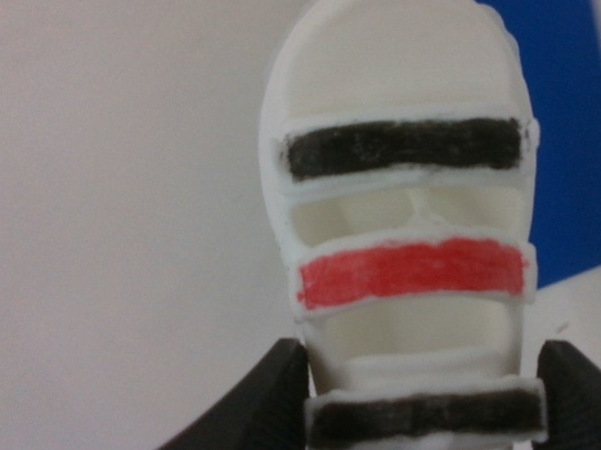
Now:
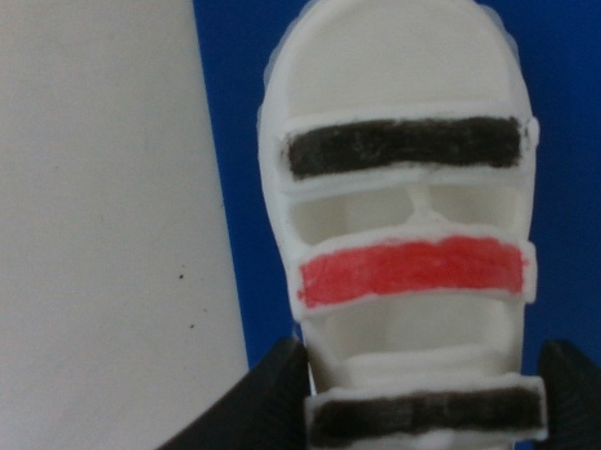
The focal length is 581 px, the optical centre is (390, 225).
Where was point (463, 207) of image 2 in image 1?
moved
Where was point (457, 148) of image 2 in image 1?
moved
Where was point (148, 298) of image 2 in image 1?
hidden
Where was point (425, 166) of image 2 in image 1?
moved
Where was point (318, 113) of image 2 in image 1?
moved
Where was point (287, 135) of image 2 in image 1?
moved
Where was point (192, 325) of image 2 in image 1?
hidden
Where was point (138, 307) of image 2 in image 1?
hidden
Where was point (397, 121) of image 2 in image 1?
moved
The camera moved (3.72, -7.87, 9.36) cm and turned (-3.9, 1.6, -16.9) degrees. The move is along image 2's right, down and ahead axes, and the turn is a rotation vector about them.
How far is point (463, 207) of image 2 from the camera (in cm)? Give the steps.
In image 1: it moved, so can't triangulate
Depth by eye ≈ 10.5 cm
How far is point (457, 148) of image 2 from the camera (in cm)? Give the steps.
In image 1: it moved, so can't triangulate
Depth by eye ≈ 9.9 cm
